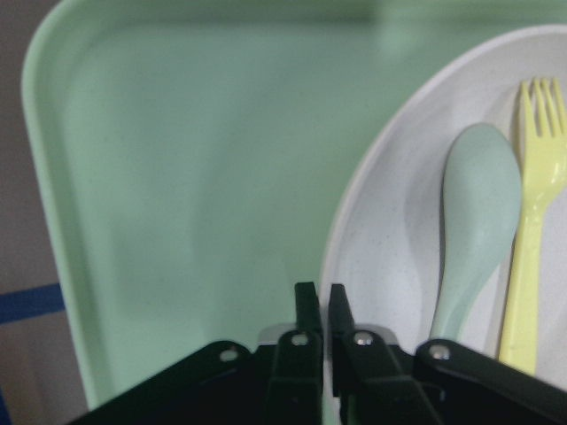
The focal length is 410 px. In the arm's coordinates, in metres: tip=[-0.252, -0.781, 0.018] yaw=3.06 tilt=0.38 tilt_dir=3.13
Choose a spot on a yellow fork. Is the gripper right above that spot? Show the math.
Yellow fork: pixel (544, 170)
Where the gripper would land: (320, 311)
Gap right in the picture ≈ 0.093 m
Gap up in the picture ≈ 0.050 m
Picture right, in the arm's axes = (cos(yaw), sin(yaw)) = (cos(3.06), sin(3.06)) = (-0.997, 0.082)
Picture up, in the arm's axes = (-sin(yaw), cos(yaw)) = (-0.082, -0.997)
Move = gap right · picture right + gap up · picture up = 0.093 · (-0.997, 0.082) + 0.050 · (-0.082, -0.997) = (-0.097, -0.042) m
Goal = tip + move = (-0.252, -0.781) + (-0.097, -0.042) = (-0.349, -0.823) m
Distance to move = √((-0.097)² + (-0.042)²) = 0.106 m
Lined up (within 0.02 m)? 0.106 ≥ 0.02, so no
